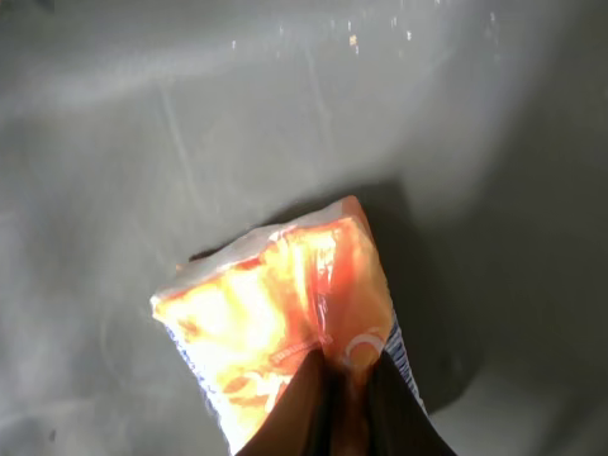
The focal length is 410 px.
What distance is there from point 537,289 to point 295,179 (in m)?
0.075

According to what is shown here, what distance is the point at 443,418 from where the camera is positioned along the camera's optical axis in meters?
0.119

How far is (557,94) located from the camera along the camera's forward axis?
0.102 meters

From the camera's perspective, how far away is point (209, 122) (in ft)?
0.361

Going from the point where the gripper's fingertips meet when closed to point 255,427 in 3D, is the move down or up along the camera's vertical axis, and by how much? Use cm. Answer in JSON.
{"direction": "down", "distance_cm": 1.9}

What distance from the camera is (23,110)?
0.370 ft

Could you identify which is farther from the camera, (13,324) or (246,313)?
(13,324)

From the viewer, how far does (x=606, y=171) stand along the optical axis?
0.343 ft

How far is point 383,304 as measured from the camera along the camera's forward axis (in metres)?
0.090

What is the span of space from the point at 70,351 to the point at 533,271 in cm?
13.5

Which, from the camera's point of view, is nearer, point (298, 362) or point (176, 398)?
point (298, 362)

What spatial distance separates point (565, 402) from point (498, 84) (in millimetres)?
95

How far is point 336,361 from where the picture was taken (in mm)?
85

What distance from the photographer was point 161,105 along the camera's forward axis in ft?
0.362

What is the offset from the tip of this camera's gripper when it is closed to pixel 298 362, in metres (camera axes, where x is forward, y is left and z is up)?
(0.003, 0.009, 0.002)

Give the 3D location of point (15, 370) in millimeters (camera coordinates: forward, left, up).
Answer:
(127, 84, -42)

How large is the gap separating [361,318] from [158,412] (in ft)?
0.247

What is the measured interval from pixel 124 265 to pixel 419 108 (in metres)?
0.091

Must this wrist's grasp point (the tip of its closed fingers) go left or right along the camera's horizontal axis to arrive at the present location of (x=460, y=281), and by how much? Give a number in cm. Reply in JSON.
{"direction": "right", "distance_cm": 3.6}

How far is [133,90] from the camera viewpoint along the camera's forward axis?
0.110 metres

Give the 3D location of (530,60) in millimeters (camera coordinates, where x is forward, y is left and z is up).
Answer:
(102, -59, 44)

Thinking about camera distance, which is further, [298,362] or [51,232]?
[51,232]

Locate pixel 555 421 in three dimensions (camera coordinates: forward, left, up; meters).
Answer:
(0.117, -0.076, -0.058)

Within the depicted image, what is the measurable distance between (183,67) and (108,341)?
79 millimetres

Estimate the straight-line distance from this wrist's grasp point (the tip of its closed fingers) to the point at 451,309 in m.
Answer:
0.040
